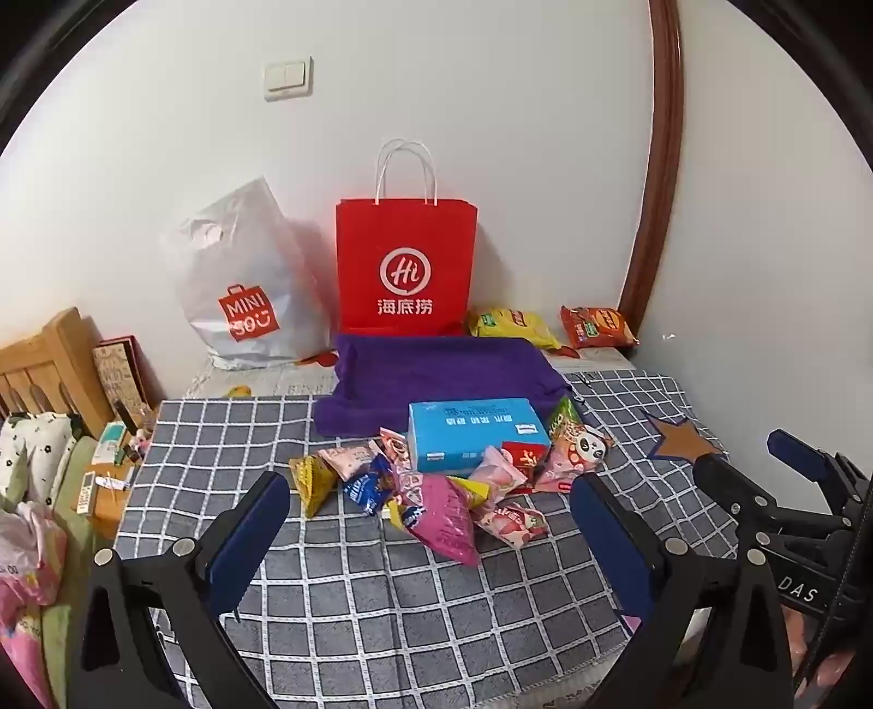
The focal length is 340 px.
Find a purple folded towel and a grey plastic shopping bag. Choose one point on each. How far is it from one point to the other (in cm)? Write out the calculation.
Purple folded towel: at (437, 370), depth ≈ 56.5 cm
Grey plastic shopping bag: at (240, 284), depth ≈ 45.4 cm
Difference in the image plane ≈ 33.9 cm
Depth difference = 56.5 - 45.4 = 11.1 cm
Distance = √(difference in the image plane² + depth difference²) = √(33.9² + 11.1²) = 35.7 cm
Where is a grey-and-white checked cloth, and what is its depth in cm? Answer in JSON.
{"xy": [382, 599], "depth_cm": 24.7}
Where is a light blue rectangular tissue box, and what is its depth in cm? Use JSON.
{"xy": [475, 439], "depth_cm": 36.1}
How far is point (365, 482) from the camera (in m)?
0.344
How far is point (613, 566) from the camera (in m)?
0.073
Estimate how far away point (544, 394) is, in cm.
51.5
